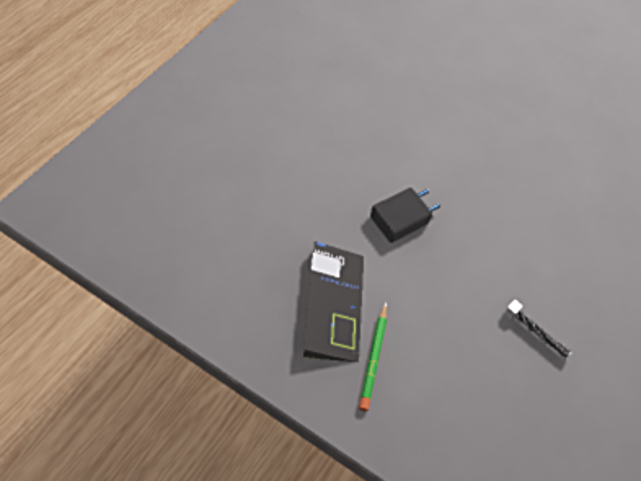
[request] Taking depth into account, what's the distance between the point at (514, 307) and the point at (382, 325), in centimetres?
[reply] 12 centimeters
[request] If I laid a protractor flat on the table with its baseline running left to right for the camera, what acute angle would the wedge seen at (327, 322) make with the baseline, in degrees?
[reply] 86 degrees
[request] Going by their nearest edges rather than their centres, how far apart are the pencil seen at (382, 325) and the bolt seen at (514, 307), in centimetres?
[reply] 10 centimeters
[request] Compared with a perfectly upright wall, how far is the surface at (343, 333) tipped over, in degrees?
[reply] 68 degrees
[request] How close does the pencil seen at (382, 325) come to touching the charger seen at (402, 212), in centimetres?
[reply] 6 centimeters
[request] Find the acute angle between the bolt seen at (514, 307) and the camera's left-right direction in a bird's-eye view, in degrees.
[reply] 44 degrees
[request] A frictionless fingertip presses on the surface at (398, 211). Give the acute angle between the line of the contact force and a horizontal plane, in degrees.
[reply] 90 degrees
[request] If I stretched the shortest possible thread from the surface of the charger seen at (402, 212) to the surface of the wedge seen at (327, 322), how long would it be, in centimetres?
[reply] 3 centimeters
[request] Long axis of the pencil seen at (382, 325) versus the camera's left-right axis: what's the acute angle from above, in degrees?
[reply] 76 degrees
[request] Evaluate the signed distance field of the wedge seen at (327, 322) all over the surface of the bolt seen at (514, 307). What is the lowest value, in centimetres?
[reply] 13 centimeters
